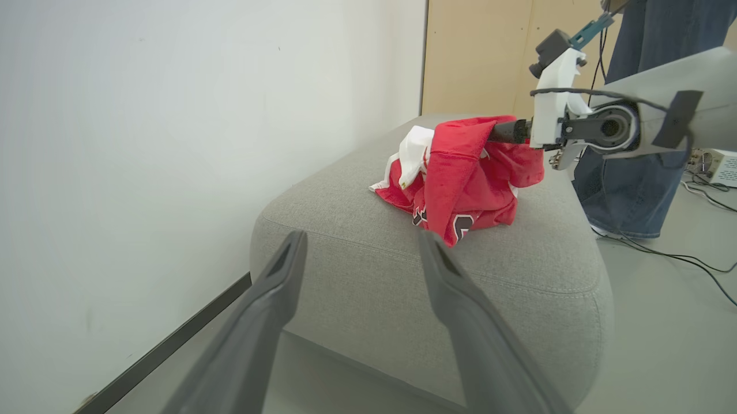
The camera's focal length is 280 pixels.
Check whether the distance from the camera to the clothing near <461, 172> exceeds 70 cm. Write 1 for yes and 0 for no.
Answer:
0
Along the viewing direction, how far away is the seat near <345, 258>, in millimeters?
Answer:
398
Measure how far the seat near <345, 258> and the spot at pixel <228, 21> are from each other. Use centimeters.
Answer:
56.2
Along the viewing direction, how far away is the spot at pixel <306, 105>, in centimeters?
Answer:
86.1
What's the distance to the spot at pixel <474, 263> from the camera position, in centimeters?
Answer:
34.1
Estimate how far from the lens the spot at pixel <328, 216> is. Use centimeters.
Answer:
43.3
